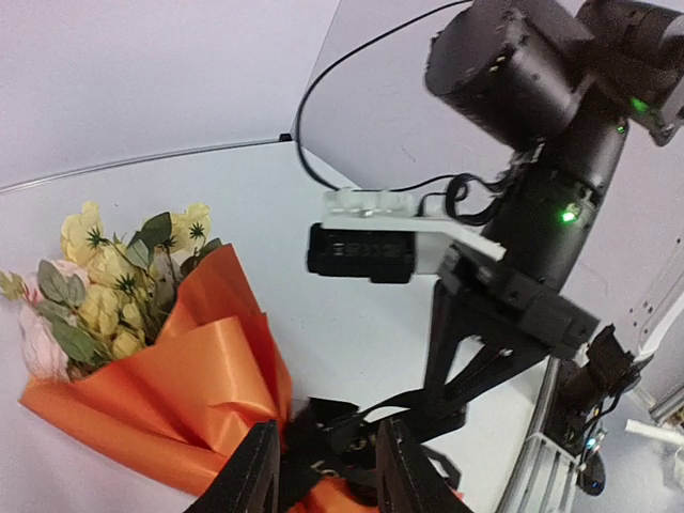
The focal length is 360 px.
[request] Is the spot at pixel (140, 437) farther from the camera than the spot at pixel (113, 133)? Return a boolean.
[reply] False
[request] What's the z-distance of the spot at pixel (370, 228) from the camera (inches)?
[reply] 6.7 in.
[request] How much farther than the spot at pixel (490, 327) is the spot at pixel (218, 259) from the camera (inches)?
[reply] 5.3 in.
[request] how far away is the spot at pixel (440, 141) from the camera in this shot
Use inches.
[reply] 25.8 in.
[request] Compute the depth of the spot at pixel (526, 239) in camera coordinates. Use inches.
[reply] 6.3 in.
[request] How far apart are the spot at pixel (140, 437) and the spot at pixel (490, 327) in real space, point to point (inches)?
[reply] 8.6 in.
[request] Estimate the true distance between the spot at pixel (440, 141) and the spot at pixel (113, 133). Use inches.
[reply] 23.2 in.
